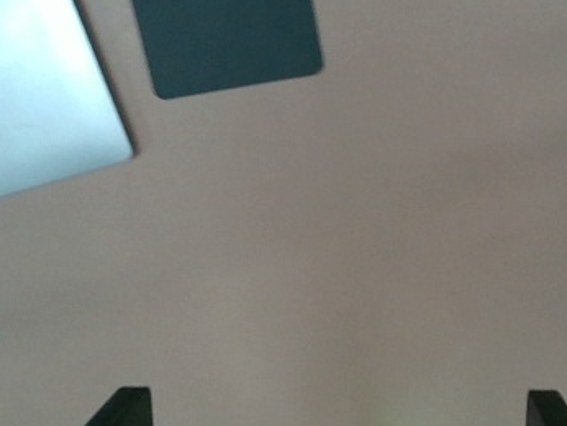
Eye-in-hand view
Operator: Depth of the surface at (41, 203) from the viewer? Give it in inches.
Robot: ~26.4 inches
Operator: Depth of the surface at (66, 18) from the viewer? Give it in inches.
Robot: ~23.5 inches
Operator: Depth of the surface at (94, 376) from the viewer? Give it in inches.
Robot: ~28.8 inches
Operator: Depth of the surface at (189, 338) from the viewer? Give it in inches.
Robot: ~27.6 inches
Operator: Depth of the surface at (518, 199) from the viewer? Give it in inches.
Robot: ~23.6 inches
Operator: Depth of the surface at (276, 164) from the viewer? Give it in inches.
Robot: ~24.6 inches
